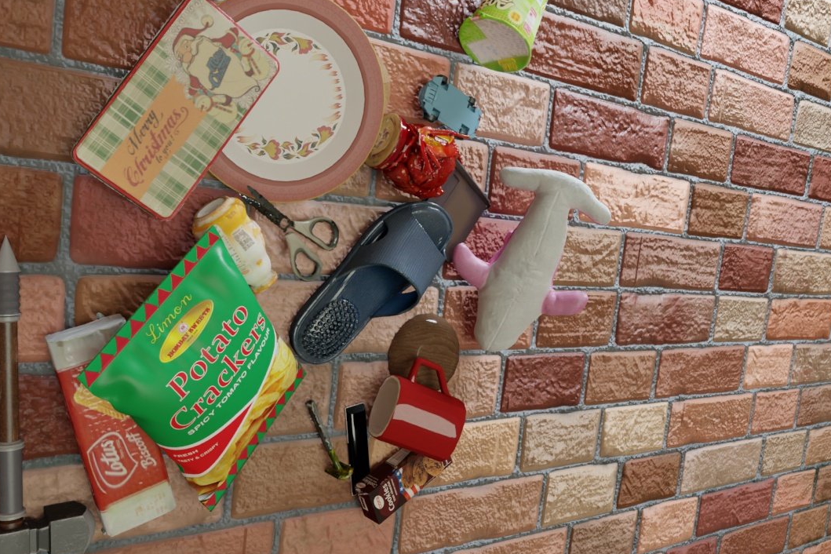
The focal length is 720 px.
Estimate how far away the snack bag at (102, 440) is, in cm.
73.9
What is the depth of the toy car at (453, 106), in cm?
93.3
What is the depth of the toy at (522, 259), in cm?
98.1
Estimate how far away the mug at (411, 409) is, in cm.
92.7
